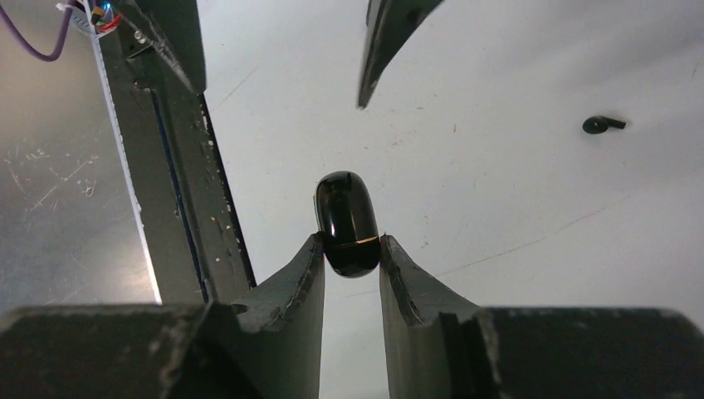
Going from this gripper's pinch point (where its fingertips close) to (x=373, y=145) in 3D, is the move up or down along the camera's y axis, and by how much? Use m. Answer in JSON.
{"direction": "up", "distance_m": 0.070}

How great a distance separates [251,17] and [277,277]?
0.37m

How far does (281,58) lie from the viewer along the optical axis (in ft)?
1.23

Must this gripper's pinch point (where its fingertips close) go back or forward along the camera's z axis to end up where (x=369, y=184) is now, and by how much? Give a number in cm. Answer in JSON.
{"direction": "forward", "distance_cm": 19.8}

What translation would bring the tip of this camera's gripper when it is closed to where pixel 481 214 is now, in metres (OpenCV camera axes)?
(0.113, -0.006, 0.169)

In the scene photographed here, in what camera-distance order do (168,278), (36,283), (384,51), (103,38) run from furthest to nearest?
(36,283) → (103,38) → (168,278) → (384,51)

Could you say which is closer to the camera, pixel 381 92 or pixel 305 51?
pixel 381 92

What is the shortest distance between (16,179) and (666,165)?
0.73 m

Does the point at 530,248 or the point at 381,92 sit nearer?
the point at 530,248

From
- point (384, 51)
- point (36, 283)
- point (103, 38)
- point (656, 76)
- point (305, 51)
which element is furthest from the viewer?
point (36, 283)

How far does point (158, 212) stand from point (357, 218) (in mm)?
359

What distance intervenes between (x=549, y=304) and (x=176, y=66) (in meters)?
0.32

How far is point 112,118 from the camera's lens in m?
0.43

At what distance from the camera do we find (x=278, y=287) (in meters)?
0.09

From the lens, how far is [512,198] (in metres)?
0.31

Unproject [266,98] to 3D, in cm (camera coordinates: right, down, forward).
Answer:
(-9.4, -10.9, 37.9)

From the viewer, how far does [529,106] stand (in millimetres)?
307

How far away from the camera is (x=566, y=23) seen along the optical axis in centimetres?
29.9

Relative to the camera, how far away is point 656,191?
0.924 feet

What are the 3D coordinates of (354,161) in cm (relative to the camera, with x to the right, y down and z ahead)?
(-0.1, -3.9, 35.2)

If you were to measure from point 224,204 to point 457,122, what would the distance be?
0.26 meters

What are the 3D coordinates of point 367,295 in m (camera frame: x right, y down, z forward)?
(0.012, 0.092, 0.348)

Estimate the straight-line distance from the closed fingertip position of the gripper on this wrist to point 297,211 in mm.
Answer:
227

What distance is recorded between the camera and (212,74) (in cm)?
39.7

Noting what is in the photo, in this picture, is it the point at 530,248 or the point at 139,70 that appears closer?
the point at 530,248

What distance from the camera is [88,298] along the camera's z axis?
0.44m

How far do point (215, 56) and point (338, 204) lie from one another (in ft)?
1.12
